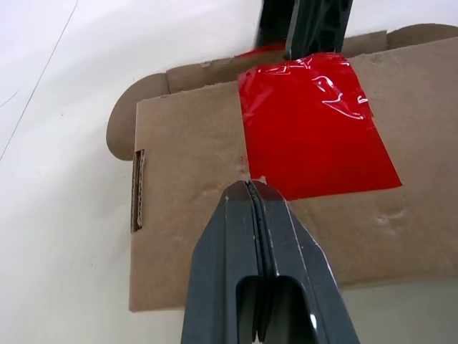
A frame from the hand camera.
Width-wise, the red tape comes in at 50 millimeters.
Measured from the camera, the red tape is 108 millimeters away.
